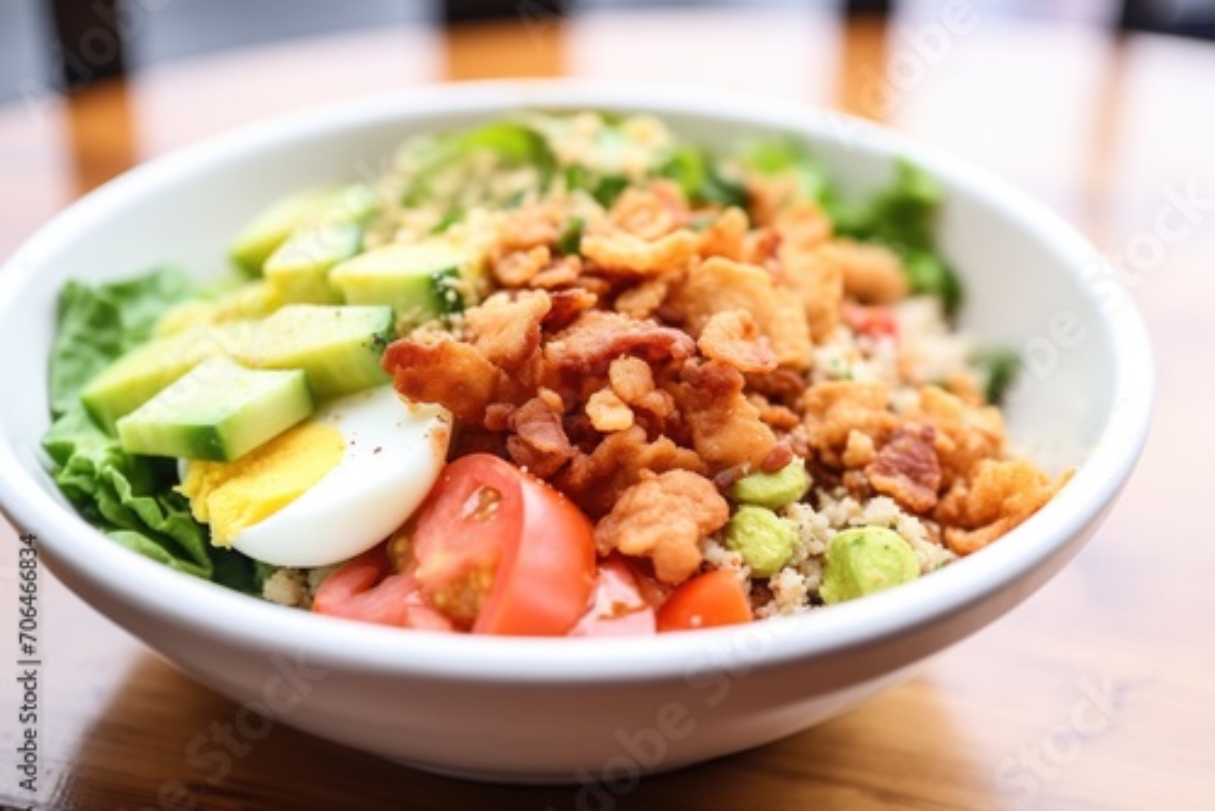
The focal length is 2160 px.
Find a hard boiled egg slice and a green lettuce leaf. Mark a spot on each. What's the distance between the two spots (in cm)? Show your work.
Hard boiled egg slice: pixel (329, 481), depth ≈ 42.0 cm
Green lettuce leaf: pixel (100, 455), depth ≈ 44.2 cm
Offset in the image plane ≈ 5.0 cm
Depth offset = 44.2 - 42.0 = 2.2 cm
Distance = √(offset in the image plane² + depth offset²) = √(5.0² + 2.2²) = 5.5 cm
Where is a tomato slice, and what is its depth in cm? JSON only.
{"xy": [504, 549], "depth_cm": 38.9}
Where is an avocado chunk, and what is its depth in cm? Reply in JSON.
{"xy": [217, 411], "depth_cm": 42.6}
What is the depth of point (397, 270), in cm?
45.3
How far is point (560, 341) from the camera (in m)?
0.432
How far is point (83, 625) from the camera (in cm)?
44.9
